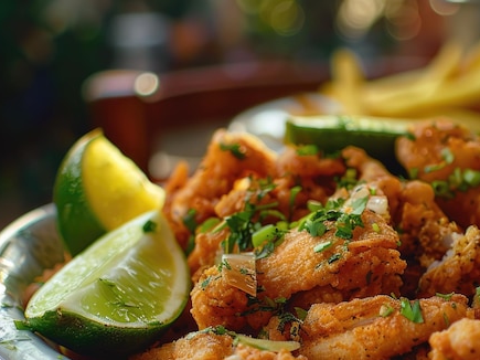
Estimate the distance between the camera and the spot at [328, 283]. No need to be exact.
34 centimeters.
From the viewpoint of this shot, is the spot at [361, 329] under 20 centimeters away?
No.
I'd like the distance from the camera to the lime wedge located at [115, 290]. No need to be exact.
37 centimeters.
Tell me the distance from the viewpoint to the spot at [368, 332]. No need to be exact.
32 centimeters.
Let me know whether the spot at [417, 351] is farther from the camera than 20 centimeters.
Yes.
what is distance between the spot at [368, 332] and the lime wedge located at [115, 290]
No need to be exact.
9 centimeters.
